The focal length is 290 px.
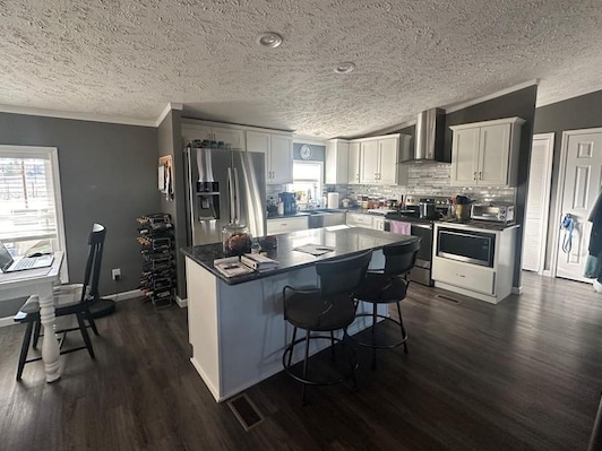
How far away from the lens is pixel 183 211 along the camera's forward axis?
133 inches

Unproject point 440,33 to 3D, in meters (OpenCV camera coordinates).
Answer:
(1.10, -1.51, 2.15)

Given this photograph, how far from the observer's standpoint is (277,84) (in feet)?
9.23

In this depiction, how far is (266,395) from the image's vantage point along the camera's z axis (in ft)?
6.93

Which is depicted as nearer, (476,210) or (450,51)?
(450,51)

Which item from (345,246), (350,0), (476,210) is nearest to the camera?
(350,0)

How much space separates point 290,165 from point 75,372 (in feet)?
12.0

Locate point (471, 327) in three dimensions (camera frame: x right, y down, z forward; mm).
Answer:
(1741, 1025, 2965)

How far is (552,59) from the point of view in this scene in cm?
272

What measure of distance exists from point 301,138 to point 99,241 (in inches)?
146

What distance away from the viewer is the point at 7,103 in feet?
9.41

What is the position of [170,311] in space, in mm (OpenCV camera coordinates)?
(-1471, 957, 3428)

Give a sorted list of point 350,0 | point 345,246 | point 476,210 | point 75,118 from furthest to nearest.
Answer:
point 476,210 → point 75,118 → point 345,246 → point 350,0

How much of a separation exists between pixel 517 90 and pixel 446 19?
2.34m

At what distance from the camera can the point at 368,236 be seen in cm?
284

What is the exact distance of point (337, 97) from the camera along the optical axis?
340 cm

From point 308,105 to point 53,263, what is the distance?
2.96 m

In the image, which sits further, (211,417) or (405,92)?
(405,92)

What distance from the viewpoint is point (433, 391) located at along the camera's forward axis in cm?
210

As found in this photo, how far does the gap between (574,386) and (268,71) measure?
11.2 ft

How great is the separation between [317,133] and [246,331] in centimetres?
391

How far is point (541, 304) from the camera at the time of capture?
3.49 meters

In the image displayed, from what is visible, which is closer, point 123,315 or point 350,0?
point 350,0
